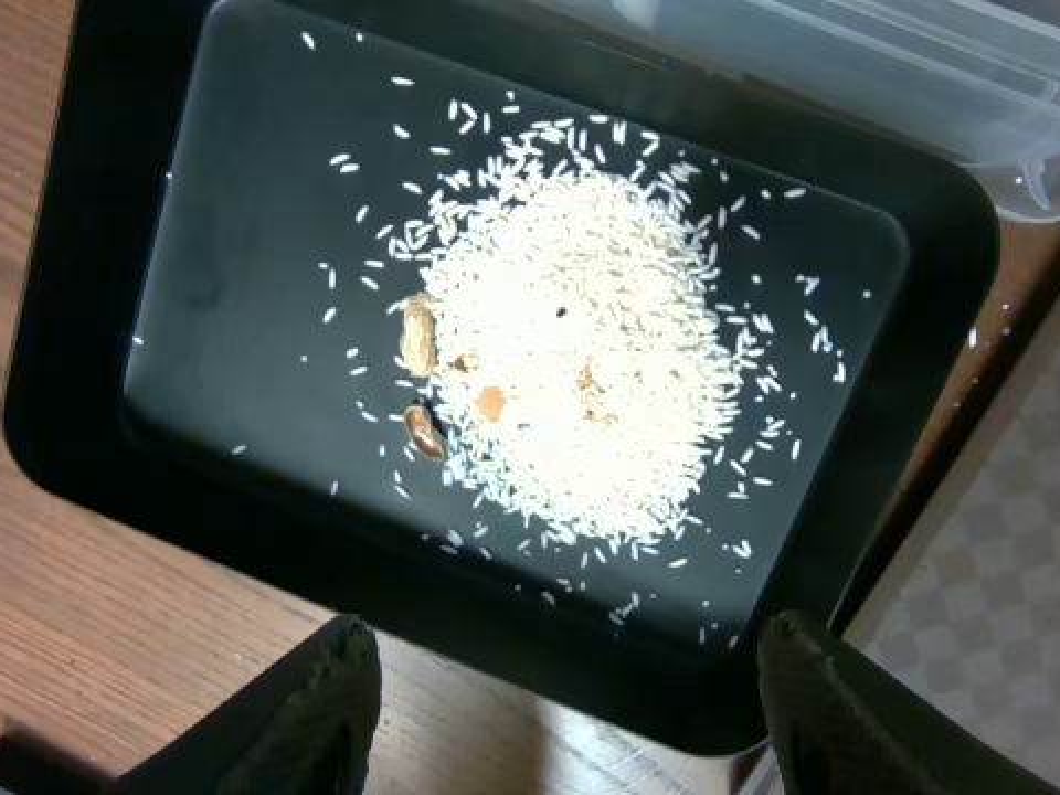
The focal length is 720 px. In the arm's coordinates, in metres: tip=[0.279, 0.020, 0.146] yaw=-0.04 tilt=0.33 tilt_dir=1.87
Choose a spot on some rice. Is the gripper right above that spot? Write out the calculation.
Rice: at (568, 387)
Where the gripper would land: (610, 434)
Offset right in the image ~ -0.014 m
Offset up in the image ~ 0.015 m
Image right, in the arm's axes = (cos(yaw), sin(yaw)) = (cos(-0.04), sin(-0.04)) = (0.999, -0.040)
Image up, in the arm's axes = (-sin(yaw), cos(yaw)) = (0.040, 0.999)
Move = offset right * image right + offset up * image up = -0.014 * (0.999, -0.040) + 0.015 * (0.040, 0.999) = (-0.013, 0.016) m
Target = tip + move = (0.279, 0.020) + (-0.013, 0.016) = (0.266, 0.036) m
Distance to move = sqrt((-0.013)**2 + 0.016**2) = 0.021 m
Lined up (within 0.02 m)? 0.021 >= 0.02, so no
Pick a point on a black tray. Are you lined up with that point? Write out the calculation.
Black tray: at (93, 420)
Where the gripper would land: (610, 434)
Offset right in the image ~ -0.192 m
Offset up in the image ~ -0.002 m
Image right, in the arm's axes = (cos(yaw), sin(yaw)) = (cos(-0.04), sin(-0.04)) = (0.999, -0.040)
Image up, in the arm's axes = (-sin(yaw), cos(yaw)) = (0.040, 0.999)
Move = offset right * image right + offset up * image up = -0.192 * (0.999, -0.040) + (-0.002) * (0.040, 0.999) = (-0.192, 0.006) m
Target = tip + move = (0.279, 0.020) + (-0.192, 0.006) = (0.087, 0.026) m
Distance to move = sqrt((-0.192)**2 + 0.006**2) = 0.192 m
Lined up (within 0.02 m)? 0.192 >= 0.02, so no
